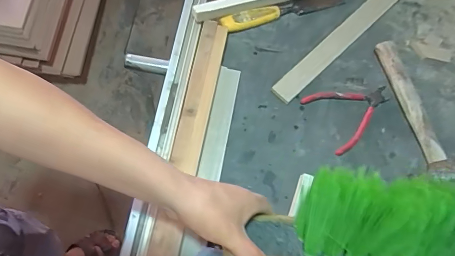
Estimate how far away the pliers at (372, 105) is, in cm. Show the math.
Edges: (300, 99), (387, 99)
Physical span across the view ≈ 14.9 cm
Span in pixels = 387 − 300 = 87 px
Focal length ≈ 350 px
Distance from the camera = focal length × physical span / span in pixels = 350 × 14.9 / 87 = 59.9 cm
